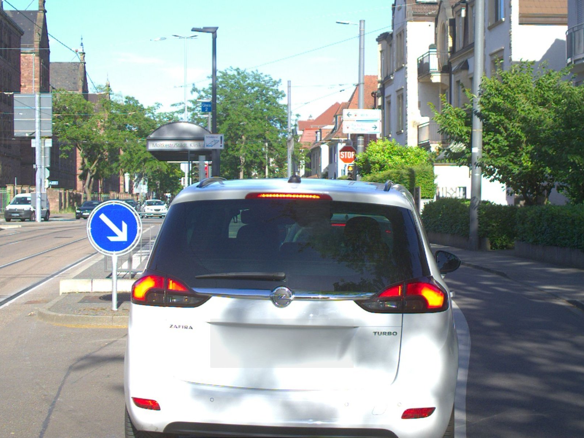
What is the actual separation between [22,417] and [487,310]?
388 inches

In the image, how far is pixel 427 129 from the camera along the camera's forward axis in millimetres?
66958

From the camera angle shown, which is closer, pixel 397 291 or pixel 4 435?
pixel 397 291

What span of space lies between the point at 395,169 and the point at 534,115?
89.6 feet

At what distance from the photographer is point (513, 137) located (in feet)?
114

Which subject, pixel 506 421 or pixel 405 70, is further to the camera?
pixel 405 70

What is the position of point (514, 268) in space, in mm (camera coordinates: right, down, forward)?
(4713, 1047, 26617)

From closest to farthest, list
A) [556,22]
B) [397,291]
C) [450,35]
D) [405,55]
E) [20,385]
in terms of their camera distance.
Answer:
[397,291], [20,385], [556,22], [450,35], [405,55]

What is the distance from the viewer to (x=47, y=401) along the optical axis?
9251 millimetres

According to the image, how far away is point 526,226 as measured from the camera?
34.2m

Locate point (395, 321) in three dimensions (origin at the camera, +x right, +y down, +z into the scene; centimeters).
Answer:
(51, 51, 622)

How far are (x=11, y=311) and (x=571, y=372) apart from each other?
7.91 metres

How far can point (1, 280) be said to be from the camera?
22.3 meters

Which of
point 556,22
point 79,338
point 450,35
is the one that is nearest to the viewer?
point 79,338

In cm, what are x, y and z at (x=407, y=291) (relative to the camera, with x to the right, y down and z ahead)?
(57, 36, 623)

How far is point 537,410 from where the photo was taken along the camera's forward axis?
371 inches

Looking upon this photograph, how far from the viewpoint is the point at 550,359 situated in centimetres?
1234

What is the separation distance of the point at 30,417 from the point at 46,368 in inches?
96.5

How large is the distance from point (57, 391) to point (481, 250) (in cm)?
2570

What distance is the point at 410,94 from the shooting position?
70.2 m

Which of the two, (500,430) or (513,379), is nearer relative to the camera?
(500,430)

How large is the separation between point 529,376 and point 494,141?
24121 mm

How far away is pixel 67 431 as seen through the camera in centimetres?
808
